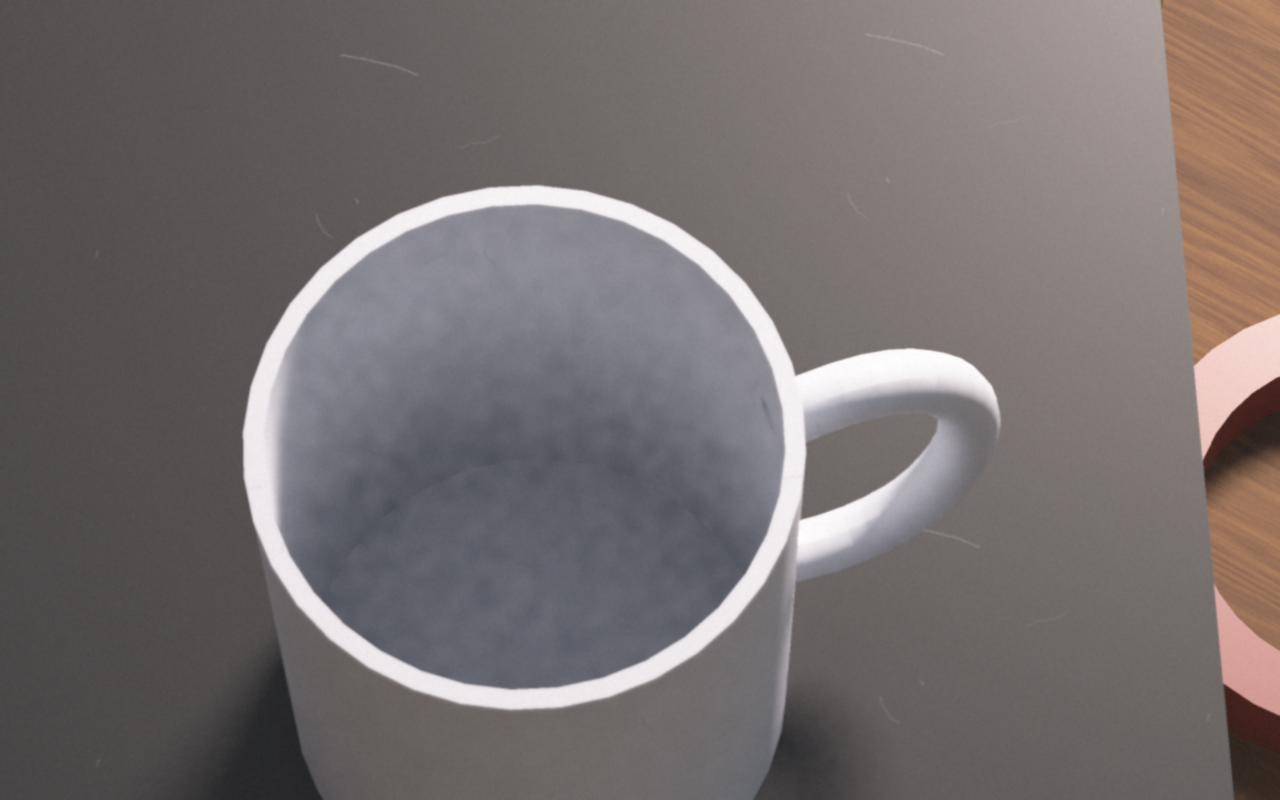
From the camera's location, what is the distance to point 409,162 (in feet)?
2.895

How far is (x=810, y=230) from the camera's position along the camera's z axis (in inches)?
34.54

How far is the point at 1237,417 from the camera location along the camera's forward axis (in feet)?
3.665

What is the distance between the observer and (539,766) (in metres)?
0.752

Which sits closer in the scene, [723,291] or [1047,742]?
[723,291]

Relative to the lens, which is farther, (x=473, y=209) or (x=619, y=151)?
(x=619, y=151)

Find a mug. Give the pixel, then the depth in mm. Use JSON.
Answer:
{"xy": [559, 503], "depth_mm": 854}

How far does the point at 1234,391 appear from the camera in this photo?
1.109 m

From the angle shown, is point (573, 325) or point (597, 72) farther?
point (597, 72)

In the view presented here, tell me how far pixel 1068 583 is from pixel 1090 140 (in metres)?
0.085

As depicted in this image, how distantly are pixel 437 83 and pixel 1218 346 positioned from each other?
284 mm

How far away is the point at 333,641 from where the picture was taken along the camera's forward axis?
730 mm

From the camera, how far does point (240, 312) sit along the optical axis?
2.859ft

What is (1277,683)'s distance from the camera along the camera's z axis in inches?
42.66

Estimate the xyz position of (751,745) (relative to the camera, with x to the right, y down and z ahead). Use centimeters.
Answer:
(1.8, 5.6, 80.4)

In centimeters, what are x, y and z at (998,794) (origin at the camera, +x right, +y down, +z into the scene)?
(6.1, 6.7, 83.8)

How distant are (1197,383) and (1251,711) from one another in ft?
0.252

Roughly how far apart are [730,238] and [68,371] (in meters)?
0.120
